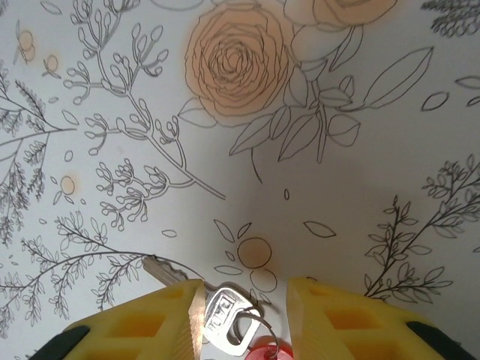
* **distance, fingertips to the keys at (224,319):** 24 millimetres
